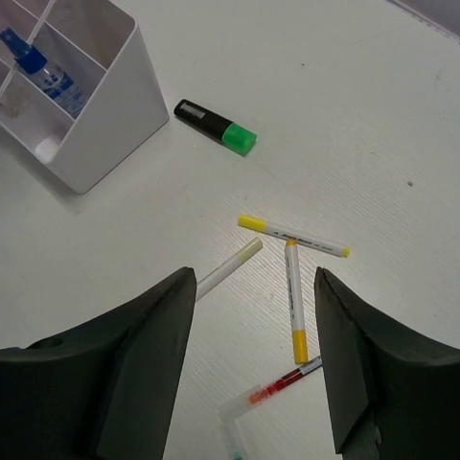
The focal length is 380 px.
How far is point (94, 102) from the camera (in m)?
0.34
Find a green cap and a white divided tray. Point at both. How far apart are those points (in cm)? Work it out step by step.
Green cap: at (239, 139), depth ≈ 42.7 cm
White divided tray: at (85, 35), depth ≈ 39.7 cm
Offset in the image plane ≈ 19.3 cm
Depth offset = 42.7 − 39.7 = 3.0 cm
Distance = √(offset in the image plane² + depth offset²) = √(19.3² + 3.0²) = 19.5 cm
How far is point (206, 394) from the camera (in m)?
0.35
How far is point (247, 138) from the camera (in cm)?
42.7
